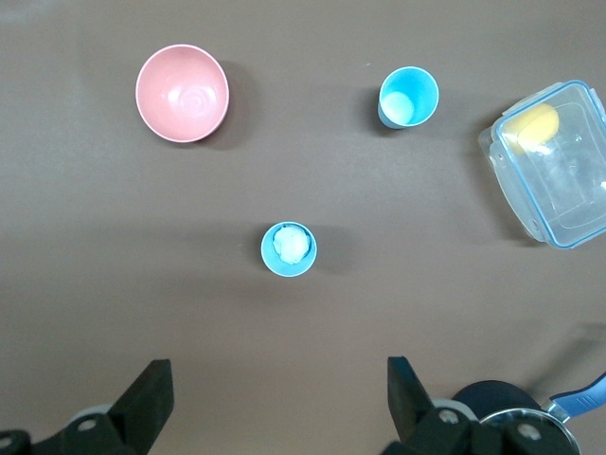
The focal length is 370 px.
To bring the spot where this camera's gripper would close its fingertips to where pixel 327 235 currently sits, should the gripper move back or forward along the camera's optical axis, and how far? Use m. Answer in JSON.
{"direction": "forward", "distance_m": 0.415}

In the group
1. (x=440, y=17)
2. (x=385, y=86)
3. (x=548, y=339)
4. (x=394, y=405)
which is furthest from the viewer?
(x=548, y=339)

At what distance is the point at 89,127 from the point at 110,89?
0.225 feet

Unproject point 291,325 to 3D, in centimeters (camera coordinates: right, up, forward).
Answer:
(-2.3, -15.7, 59.6)

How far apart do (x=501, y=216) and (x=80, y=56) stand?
2.298 feet

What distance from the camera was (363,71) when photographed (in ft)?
1.81

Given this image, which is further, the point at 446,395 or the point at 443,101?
the point at 446,395

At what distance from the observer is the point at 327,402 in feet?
1.99

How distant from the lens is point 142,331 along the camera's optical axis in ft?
1.99

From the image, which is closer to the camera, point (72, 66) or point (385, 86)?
point (385, 86)

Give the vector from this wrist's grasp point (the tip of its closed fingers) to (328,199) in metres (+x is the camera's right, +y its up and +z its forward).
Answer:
(0.046, 0.106, 0.409)

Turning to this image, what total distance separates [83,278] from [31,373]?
198mm

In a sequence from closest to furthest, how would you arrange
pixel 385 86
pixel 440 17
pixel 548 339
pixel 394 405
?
pixel 394 405, pixel 385 86, pixel 440 17, pixel 548 339

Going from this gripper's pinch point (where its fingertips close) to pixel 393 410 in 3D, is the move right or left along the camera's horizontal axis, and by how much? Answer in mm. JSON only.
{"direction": "right", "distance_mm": 45}

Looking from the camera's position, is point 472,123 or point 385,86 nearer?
point 385,86

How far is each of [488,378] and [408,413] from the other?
57.4 cm

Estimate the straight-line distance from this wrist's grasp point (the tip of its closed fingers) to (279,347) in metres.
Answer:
0.46

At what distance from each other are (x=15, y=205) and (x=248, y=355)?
45.4 centimetres

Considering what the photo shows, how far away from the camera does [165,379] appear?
143 mm

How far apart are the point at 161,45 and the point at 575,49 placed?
61.9 cm

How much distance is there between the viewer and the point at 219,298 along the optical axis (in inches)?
23.46

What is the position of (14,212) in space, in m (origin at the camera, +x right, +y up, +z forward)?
(-0.476, 0.026, 0.594)

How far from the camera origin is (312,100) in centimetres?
55.8

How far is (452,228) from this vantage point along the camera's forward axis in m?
0.57

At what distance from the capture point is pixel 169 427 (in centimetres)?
62.4

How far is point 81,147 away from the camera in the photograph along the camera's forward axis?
1.901 feet

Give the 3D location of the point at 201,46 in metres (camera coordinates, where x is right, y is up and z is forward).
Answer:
(-0.159, 0.278, 0.556)
